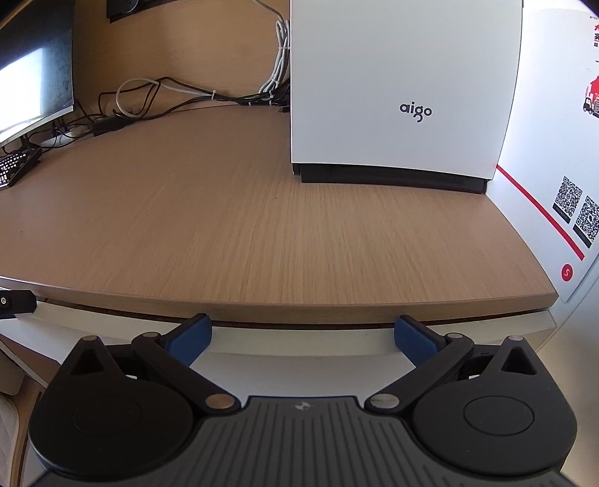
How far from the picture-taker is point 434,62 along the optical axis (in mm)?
145

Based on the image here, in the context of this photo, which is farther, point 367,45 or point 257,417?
point 367,45

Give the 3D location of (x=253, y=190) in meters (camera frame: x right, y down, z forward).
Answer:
(-0.035, -0.045, 0.182)

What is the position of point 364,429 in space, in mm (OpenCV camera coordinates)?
(12, 34, 47)

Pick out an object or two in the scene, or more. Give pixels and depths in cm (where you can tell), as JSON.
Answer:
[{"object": "wooden desk", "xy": [262, 225], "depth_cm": 15.2}, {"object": "monitor", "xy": [30, 75]}, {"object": "white computer case", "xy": [401, 94], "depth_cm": 16.6}]

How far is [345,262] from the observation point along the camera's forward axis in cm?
13.3

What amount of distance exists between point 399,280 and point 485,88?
16.5 cm

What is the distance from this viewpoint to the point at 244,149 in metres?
0.24

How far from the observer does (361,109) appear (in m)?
0.18

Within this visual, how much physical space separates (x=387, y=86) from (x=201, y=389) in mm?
203

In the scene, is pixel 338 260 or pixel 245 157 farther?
pixel 245 157

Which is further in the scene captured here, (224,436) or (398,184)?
(398,184)

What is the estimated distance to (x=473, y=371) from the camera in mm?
75

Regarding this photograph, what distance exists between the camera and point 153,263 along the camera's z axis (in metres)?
0.13

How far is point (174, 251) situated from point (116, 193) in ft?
0.38

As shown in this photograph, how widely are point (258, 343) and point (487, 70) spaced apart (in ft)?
0.76

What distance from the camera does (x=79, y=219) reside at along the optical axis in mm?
161

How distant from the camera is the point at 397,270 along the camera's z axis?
0.427 ft
